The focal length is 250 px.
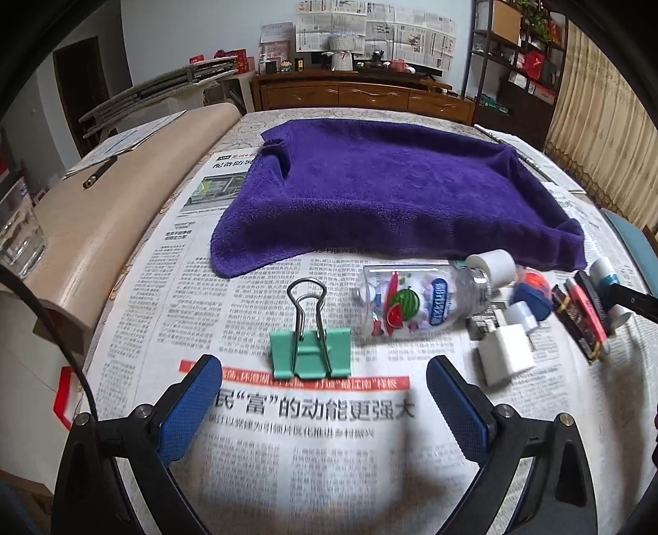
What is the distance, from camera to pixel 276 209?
16.5 centimetres

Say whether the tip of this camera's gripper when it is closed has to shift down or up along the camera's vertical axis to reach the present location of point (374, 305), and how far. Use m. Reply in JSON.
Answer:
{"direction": "up", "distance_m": 0.025}

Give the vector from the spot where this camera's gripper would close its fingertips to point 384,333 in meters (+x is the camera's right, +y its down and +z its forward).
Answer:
(0.033, -0.009, 0.005)

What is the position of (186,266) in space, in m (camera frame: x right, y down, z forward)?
(-0.110, -0.016, 0.181)

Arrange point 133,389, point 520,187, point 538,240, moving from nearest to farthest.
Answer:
1. point 133,389
2. point 538,240
3. point 520,187

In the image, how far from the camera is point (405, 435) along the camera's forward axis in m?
0.110

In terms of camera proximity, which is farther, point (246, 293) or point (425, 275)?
point (246, 293)

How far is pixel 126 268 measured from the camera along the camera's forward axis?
0.601 ft

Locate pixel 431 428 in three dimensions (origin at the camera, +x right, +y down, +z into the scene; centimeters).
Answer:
(5.7, 7.6, 11.1)

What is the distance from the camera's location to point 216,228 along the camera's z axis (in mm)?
177

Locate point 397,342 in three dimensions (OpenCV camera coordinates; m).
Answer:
(0.043, 0.033, 0.142)

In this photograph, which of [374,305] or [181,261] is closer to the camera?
[374,305]

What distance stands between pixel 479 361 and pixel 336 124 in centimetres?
31.3

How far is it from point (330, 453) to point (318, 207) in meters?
0.148

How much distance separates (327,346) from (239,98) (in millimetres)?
2129

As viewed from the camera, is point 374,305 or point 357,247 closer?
point 374,305

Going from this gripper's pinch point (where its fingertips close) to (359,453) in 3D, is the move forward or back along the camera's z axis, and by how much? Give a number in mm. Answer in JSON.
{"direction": "back", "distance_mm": 24}

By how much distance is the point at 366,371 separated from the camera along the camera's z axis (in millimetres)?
133

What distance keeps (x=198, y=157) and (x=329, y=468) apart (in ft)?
1.296

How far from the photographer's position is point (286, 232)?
0.174 meters

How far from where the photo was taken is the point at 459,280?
132mm

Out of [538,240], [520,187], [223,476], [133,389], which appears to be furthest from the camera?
[520,187]

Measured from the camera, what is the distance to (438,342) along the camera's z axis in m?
0.141

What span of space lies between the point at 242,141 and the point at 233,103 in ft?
5.855

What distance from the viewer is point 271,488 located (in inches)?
3.72

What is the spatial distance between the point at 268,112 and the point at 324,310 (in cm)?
51.0

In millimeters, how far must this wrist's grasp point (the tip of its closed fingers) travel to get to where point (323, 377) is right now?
14
